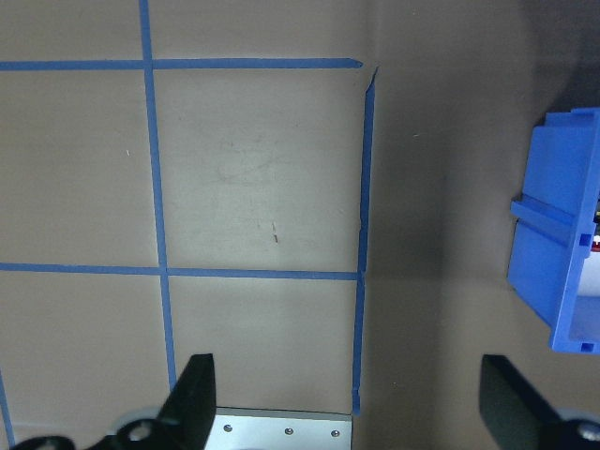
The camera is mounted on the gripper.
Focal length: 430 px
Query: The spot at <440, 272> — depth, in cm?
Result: 50.3 centimetres.
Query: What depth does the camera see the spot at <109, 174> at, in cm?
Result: 50.1 centimetres.
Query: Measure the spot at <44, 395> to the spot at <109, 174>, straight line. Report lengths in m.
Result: They're about 0.323 metres apart.
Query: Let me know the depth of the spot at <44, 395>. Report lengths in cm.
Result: The camera is 58.2 centimetres from the spot at <44, 395>.
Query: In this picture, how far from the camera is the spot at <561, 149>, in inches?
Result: The spot at <561, 149> sits about 15.6 inches away.
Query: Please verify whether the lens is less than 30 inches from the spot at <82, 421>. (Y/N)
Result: Y
